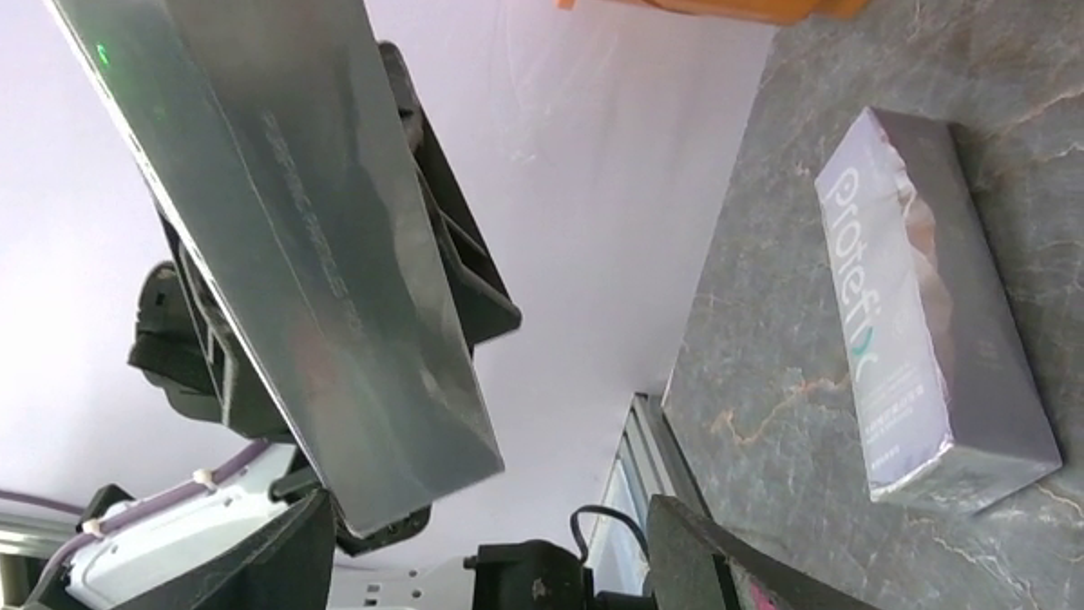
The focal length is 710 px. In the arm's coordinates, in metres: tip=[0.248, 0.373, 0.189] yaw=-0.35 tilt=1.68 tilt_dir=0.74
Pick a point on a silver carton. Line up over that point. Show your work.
Silver carton: pixel (952, 422)
Spot straight below the gripper: (492, 509)
Error right in the picture ≈ 0.023 m
Error up in the picture ≈ 0.070 m
Picture right, in the arm's axes = (cos(yaw), sin(yaw)) = (cos(-0.35), sin(-0.35)) = (0.939, -0.343)
Picture up, in the arm's axes = (-sin(yaw), cos(yaw)) = (0.343, 0.939)
Move = error right * picture right + error up * picture up = 0.023 * (0.939, -0.343) + 0.070 * (0.343, 0.939) = (0.046, 0.058) m
New position = tip + move = (0.248, 0.373) + (0.046, 0.058) = (0.294, 0.431) m
Length of the move = sqrt(0.046^2 + 0.058^2) = 0.074 m
Lined up to begin with (within 0.02 m)? 0.074 >= 0.02, so no
